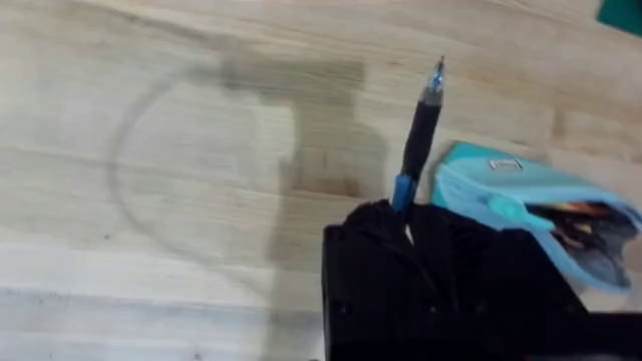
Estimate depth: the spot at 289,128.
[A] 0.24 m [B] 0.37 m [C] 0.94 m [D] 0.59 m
[B]
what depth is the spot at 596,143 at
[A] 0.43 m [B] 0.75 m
[A]
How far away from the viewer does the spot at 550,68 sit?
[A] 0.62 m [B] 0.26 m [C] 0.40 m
[C]
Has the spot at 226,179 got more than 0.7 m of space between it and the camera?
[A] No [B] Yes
[A]
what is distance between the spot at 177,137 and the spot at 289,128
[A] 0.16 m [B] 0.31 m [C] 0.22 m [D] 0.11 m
[D]
